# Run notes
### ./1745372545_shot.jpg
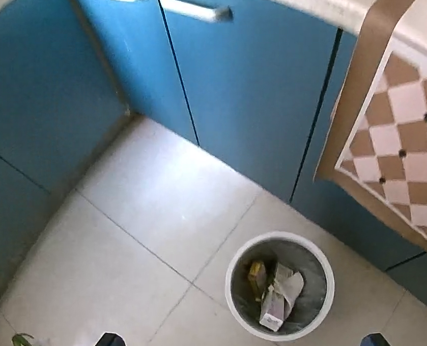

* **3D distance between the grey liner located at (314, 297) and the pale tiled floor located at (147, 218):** 61.9 centimeters.
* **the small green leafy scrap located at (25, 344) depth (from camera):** 85.9 centimeters.
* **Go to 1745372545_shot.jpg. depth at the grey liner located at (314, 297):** 70.5 centimeters.
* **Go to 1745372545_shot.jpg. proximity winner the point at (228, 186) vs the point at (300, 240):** The point at (300, 240).
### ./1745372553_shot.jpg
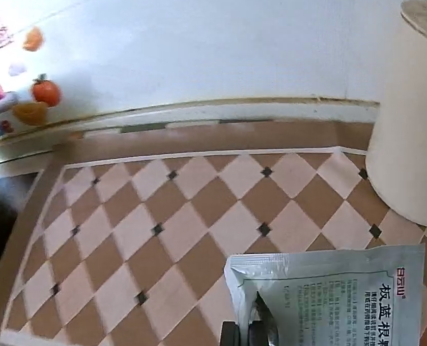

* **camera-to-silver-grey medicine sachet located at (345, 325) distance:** 12.1 centimeters.
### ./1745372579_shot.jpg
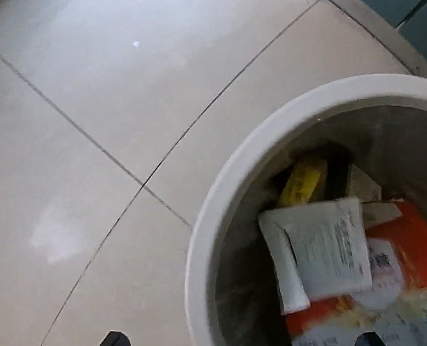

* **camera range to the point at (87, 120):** 43.5 centimeters.
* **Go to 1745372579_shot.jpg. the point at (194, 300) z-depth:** 16.4 centimeters.
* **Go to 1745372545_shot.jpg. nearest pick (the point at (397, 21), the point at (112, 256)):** The point at (397, 21).
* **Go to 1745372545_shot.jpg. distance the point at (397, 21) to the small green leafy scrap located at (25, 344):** 131.9 centimeters.
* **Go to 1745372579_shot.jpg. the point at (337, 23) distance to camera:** 37.9 centimeters.
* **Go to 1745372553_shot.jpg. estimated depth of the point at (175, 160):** 44.2 centimeters.
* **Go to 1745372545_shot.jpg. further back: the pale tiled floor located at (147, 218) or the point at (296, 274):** The pale tiled floor located at (147, 218).
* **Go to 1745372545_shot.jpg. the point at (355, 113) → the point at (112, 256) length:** 89.4 centimeters.
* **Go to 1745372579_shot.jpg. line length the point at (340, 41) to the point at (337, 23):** 3.0 centimeters.
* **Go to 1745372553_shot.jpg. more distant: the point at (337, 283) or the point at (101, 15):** The point at (101, 15).
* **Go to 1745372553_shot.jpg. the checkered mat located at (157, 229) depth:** 36.2 centimeters.
